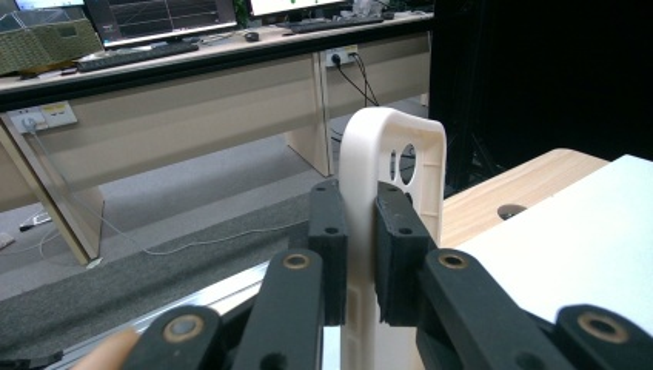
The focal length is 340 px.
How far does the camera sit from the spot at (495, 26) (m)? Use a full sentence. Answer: From the lens, the spot at (495, 26) is about 1.2 m away.
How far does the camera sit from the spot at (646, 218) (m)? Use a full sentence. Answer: From the lens, the spot at (646, 218) is about 0.4 m away.
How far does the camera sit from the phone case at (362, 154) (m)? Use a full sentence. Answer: From the lens, the phone case at (362, 154) is about 0.1 m away.
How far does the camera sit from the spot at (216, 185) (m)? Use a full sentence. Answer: From the lens, the spot at (216, 185) is about 2.0 m away.
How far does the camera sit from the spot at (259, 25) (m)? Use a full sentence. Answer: From the lens, the spot at (259, 25) is about 1.7 m away.
